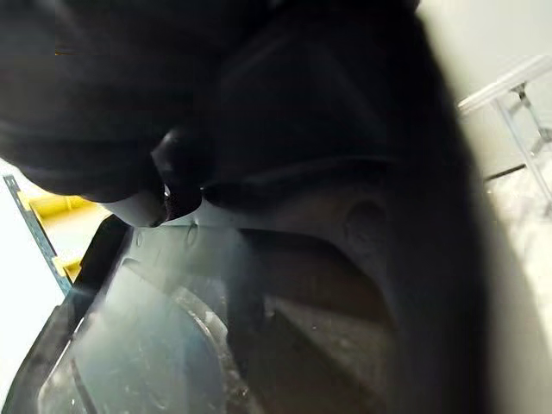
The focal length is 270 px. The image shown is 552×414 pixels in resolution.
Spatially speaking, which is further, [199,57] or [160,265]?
[160,265]

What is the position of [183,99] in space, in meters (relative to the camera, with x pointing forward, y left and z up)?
(0.064, 0.019, 0.028)

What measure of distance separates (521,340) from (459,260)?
0.020 m

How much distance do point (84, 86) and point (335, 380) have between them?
0.106 m

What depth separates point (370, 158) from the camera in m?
0.076

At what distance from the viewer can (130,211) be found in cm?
8.3

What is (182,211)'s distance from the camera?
0.339 ft

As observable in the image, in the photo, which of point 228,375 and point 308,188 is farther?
point 228,375

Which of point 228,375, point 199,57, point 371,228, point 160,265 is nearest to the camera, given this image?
point 199,57

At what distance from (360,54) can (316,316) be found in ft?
0.249

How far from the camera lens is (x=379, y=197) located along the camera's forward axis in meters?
0.072

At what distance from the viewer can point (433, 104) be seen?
0.066 metres

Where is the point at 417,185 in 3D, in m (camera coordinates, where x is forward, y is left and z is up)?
(0.065, -0.037, 0.008)

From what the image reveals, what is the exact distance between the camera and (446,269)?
0.071 m

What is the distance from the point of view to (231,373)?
124 mm

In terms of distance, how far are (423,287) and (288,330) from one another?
0.043 metres

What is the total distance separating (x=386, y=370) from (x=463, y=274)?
0.098 feet

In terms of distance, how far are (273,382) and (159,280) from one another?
4.73 inches

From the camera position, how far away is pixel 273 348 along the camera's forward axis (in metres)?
0.091

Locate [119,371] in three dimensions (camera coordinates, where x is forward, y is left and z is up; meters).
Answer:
(0.150, 0.079, -0.083)

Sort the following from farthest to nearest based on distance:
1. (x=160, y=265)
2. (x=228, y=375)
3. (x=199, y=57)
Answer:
(x=160, y=265), (x=228, y=375), (x=199, y=57)

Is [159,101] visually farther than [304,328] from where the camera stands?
No

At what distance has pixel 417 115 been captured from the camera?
2.75 inches
